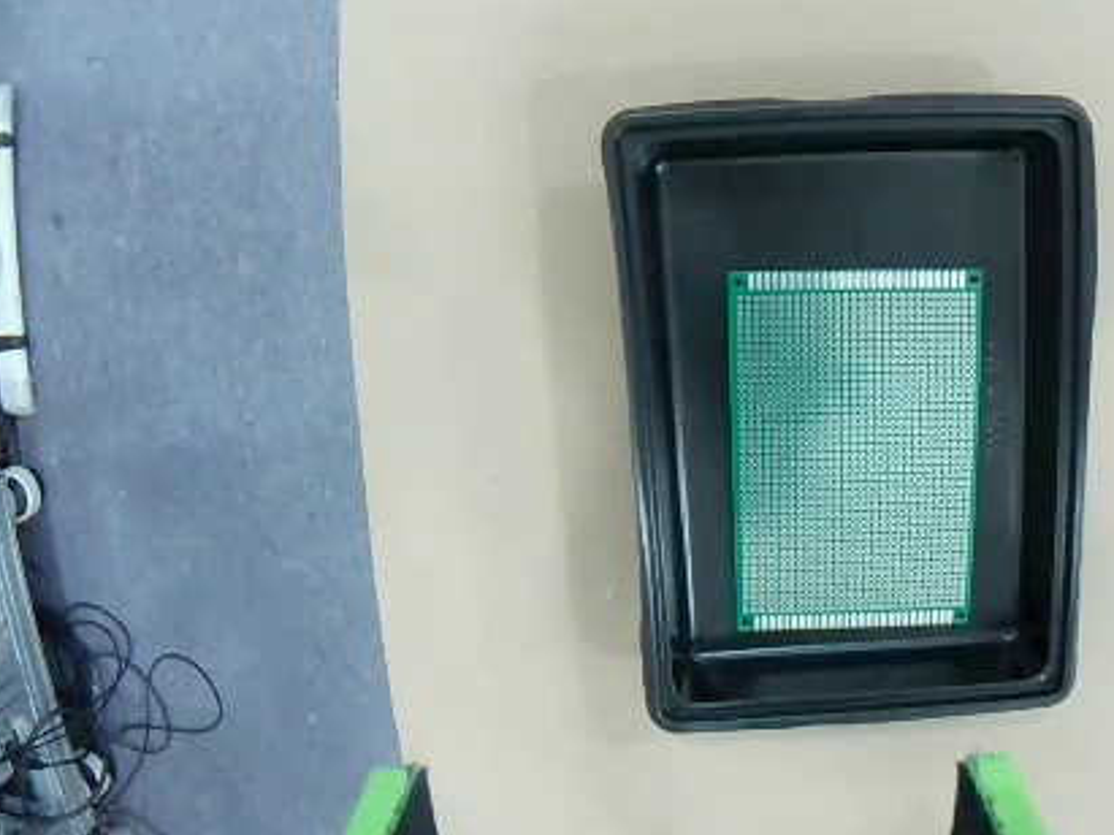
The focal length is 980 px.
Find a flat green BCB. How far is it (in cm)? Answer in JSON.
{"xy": [857, 448], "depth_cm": 30.9}
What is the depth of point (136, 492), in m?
1.253
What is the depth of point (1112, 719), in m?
0.339
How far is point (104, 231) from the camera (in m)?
1.134
